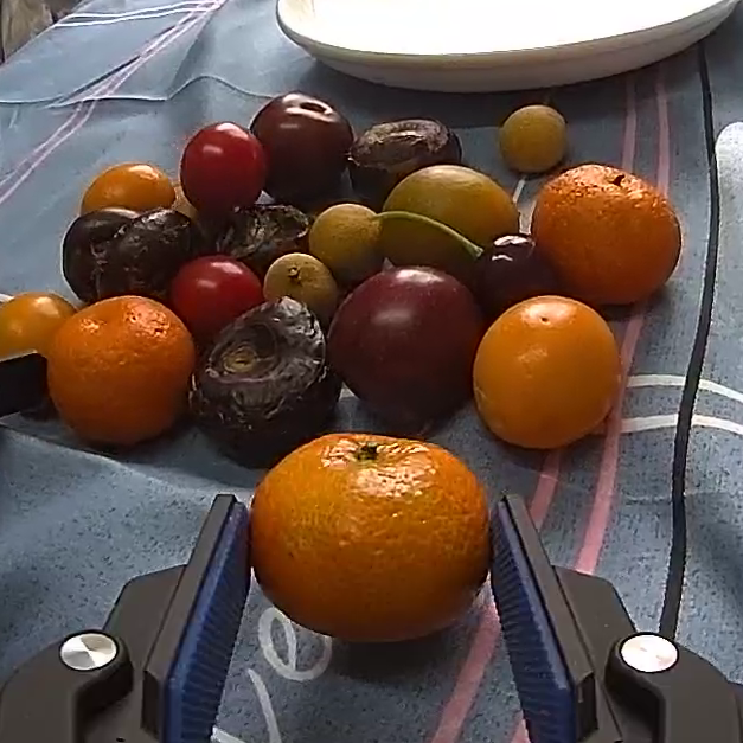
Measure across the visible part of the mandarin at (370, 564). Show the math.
Actual size ≈ 3.5 cm
Edges: (370, 435), (370, 644)
Size in pixels = 644 − 435 = 209 px
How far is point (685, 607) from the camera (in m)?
0.13
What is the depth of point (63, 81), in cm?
46.1
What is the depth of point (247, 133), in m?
0.24
